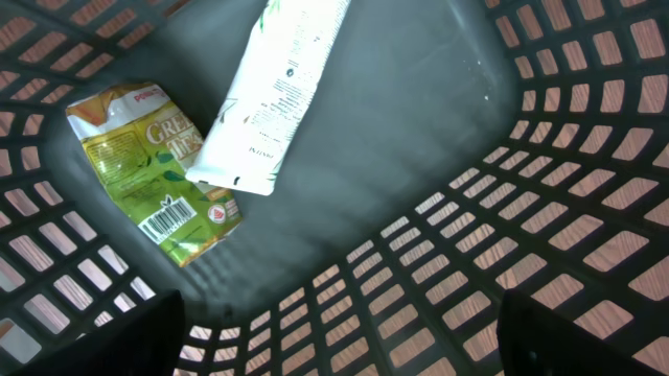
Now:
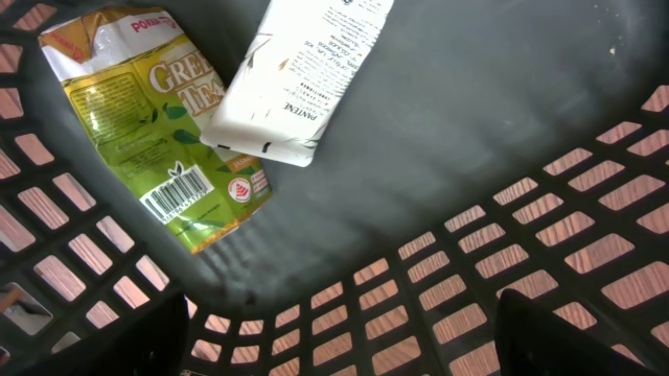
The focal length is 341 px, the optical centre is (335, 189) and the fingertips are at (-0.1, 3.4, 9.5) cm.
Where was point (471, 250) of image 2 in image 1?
[410, 263]
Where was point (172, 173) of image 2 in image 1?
[164, 204]
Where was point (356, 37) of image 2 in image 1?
[297, 98]
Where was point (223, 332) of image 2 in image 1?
[206, 339]
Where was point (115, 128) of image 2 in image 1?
[119, 172]
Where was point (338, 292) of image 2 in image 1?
[299, 297]
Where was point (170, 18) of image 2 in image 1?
[160, 89]
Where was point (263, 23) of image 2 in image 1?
[230, 91]
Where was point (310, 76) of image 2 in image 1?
[266, 126]
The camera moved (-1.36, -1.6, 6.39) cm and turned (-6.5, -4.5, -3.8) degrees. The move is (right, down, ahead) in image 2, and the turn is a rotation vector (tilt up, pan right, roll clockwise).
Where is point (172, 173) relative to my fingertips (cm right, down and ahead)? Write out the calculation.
Same point in image 1: (164, 204)
Lens distortion: small
With the camera's turn undone = (164, 204) rotated by (6.5, 4.5, 3.8) degrees = (196, 155)
Parallax in x = 196 - 172 = 24 px
Pixels from centre = 196 - 335 = -139 px
Depth = (focal length · move right - pixels from centre · move ahead) / parallax = (341 · (-1.36) - (-139) · 6.39) / 24 = (-463.76 - (-888.21)) / 24 = 424.45 / 24 = 17.7 cm
Right of the camera = (x - centre x) · depth / focal length = (172 - 335) · 17.7 / 341 = -8.5 cm
Down from the camera = (y - centre y) · depth / focal length = (173 - 189) · 17.7 / 341 = -0.8 cm
From the fingertips = (right, down, depth) - fingertips = (-8.5, -0.8, 17.7) - (-0.1, 3.4, 9.5) = (-8.4, -4.2, 8.2) cm
Between the fingers? no
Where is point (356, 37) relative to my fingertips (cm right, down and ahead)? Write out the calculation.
Same point in image 1: (297, 98)
Lens distortion: small, but the point shifts too little to triangulate reliably
Depth ≈ 17.0 cm
Right of the camera = (x - centre x) · depth / focal length = (356 - 335) · 17.0 / 341 = 1.0 cm
Down from the camera = (y - centre y) · depth / focal length = (37 - 189) · 17.0 / 341 = -7.6 cm
From the fingertips = (right, down, depth) - fingertips = (1.0, -7.6, 17.0) - (-0.1, 3.4, 9.5) = (1.1, -11.0, 7.5) cm
Between the fingers? no
